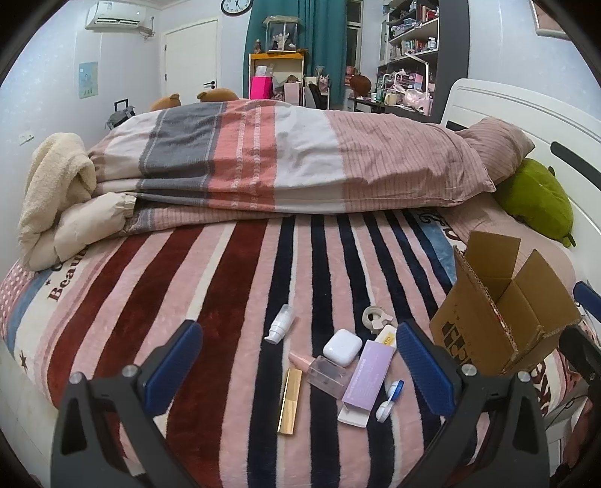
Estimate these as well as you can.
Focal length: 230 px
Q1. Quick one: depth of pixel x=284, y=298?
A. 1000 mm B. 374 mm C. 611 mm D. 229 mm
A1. B

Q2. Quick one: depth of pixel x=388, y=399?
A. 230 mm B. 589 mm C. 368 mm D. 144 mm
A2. A

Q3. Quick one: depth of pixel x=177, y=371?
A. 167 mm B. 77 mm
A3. B

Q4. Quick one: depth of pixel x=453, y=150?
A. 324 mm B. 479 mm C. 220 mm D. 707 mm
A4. B

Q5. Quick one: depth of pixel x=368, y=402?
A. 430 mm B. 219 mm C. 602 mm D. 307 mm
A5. B

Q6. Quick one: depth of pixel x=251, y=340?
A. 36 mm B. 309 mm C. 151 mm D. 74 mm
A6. B

